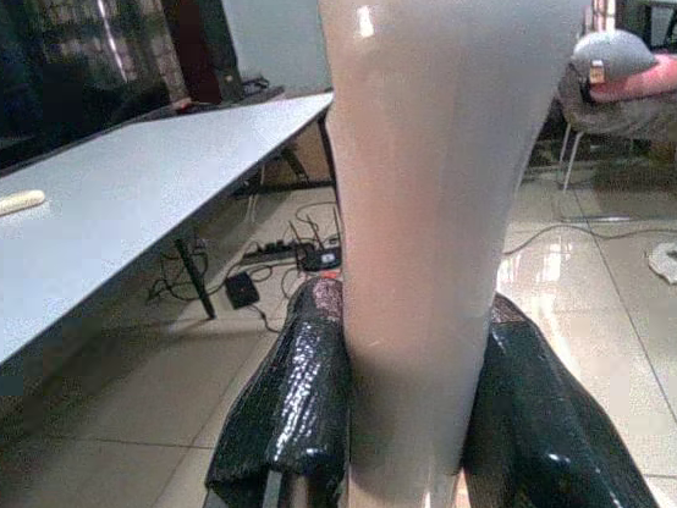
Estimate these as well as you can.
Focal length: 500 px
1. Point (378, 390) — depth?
About 0.07 metres
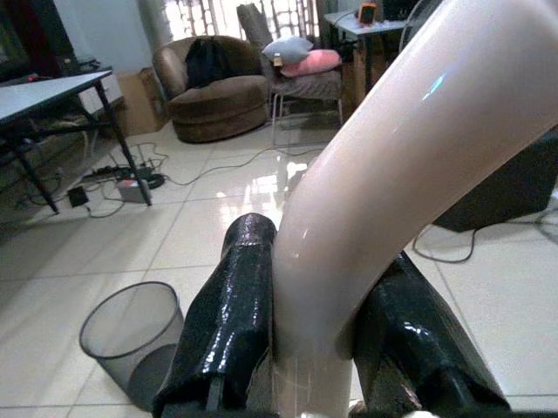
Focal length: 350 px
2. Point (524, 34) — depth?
About 0.08 metres
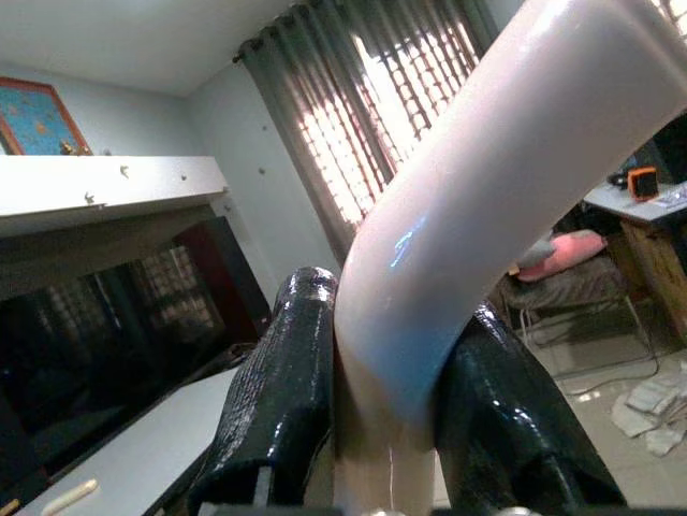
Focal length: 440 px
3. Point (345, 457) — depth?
About 0.08 metres
